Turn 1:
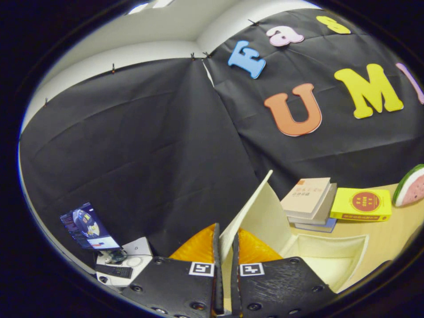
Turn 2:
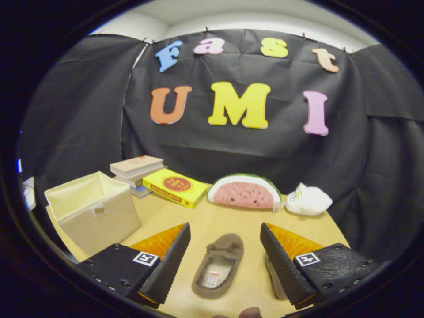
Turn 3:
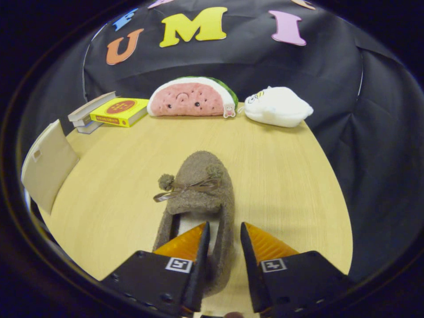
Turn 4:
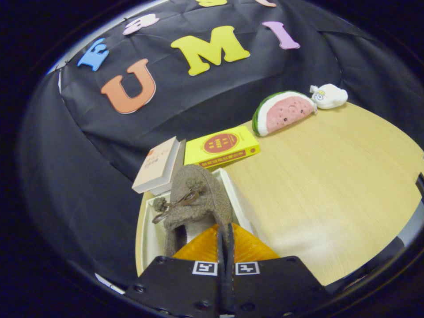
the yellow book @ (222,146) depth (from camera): 19.6 inches
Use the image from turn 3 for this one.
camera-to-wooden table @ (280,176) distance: 9.0 inches
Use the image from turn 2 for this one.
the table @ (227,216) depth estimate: 18.5 inches
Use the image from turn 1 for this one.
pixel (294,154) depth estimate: 29.7 inches
